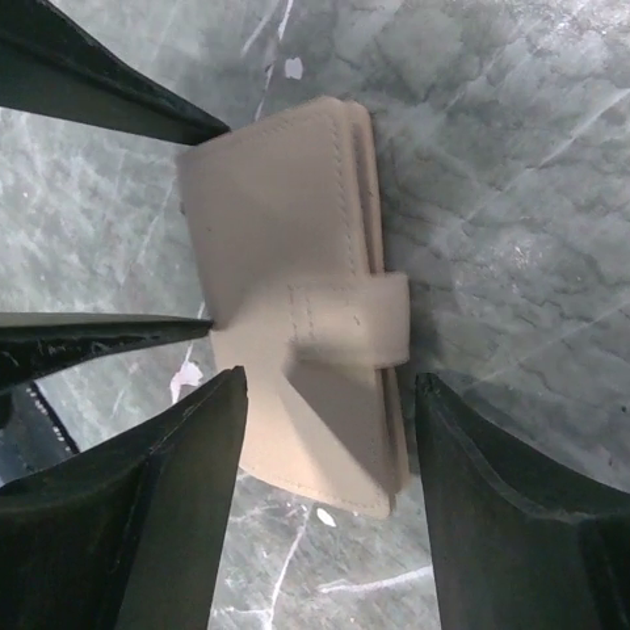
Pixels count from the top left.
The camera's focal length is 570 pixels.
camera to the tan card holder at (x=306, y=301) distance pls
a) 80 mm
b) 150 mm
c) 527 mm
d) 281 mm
b)

